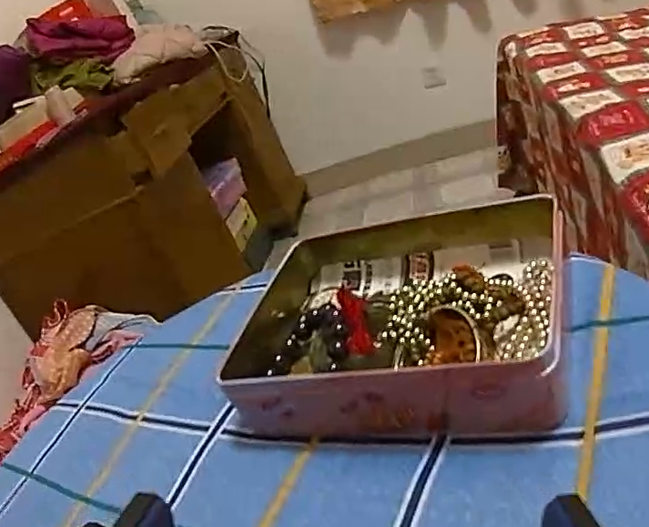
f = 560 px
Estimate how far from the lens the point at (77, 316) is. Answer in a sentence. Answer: Looking through the camera, the point at (77, 316) is about 1.29 m away.
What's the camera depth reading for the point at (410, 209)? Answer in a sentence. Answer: The camera sees the point at (410, 209) at a depth of 1.97 m.
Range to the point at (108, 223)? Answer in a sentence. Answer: The camera's distance to the point at (108, 223) comes out to 1.24 m.
